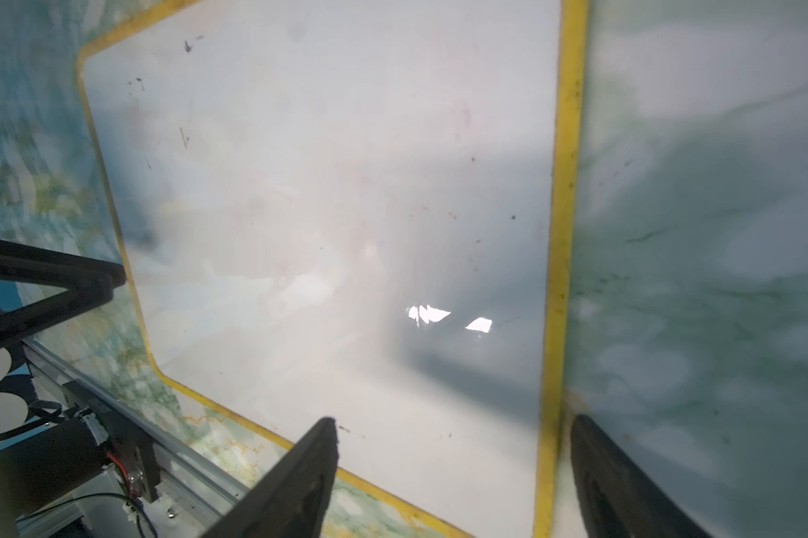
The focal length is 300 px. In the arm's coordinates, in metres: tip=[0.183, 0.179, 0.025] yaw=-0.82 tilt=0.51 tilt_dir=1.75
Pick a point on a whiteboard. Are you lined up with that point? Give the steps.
Whiteboard: at (325, 140)
Going straight down, the gripper lands at: (469, 396)
Offset right in the image ≈ -0.061 m
Offset up in the image ≈ 0.088 m
Image right, in the arm's axes = (cos(yaw), sin(yaw)) = (cos(-0.82), sin(-0.82)) = (0.682, -0.731)
Image up, in the arm's axes = (-sin(yaw), cos(yaw)) = (0.731, 0.682)
Move = offset right · image right + offset up · image up = -0.061 · (0.682, -0.731) + 0.088 · (0.731, 0.682) = (0.023, 0.105) m
Goal = tip + move = (0.183, 0.179) + (0.023, 0.105) = (0.206, 0.284) m
Distance to move = √(0.023² + 0.105²) = 0.107 m
Lined up (within 0.02 m)? 0.107 ≥ 0.02, so no
